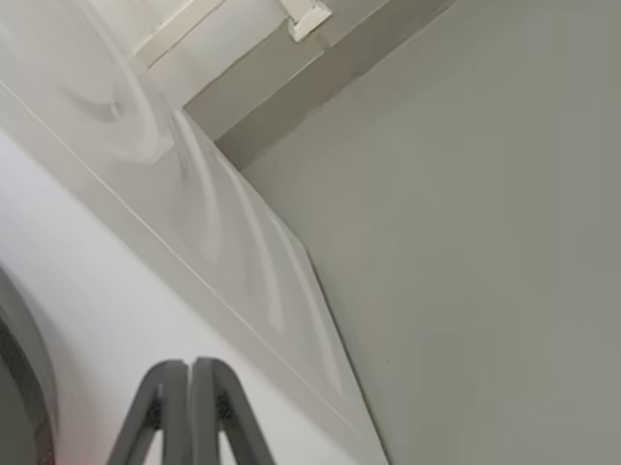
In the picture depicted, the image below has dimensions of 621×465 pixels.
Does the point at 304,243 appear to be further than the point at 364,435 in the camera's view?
Yes

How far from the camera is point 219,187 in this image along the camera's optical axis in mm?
726

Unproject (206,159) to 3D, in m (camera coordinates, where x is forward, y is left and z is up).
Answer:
(0.756, 0.110, 0.075)

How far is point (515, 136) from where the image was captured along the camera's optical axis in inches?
34.43

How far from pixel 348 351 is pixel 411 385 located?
9.7 cm

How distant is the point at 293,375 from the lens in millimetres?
558

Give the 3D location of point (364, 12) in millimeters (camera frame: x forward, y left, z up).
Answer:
(1184, -75, 336)

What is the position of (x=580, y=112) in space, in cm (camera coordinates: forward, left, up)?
(83.9, -27.2, 12.3)

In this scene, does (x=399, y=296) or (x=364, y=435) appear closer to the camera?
(x=364, y=435)

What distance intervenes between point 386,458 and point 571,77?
494 millimetres

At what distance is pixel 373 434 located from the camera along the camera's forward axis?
64.3cm

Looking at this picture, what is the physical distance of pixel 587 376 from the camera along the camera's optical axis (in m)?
0.61

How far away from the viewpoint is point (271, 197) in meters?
1.11

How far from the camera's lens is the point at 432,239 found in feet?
2.74

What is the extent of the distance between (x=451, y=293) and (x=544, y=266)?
0.295 feet

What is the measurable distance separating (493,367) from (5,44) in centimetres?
47.4

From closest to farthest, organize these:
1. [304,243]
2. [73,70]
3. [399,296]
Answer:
[73,70] → [399,296] → [304,243]

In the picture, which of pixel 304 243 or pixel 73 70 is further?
pixel 304 243

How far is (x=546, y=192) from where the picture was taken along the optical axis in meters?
0.79

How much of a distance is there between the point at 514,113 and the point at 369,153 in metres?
0.20

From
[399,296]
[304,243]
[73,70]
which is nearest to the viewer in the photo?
[73,70]

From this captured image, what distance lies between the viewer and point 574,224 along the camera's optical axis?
2.403 ft

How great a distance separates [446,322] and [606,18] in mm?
427
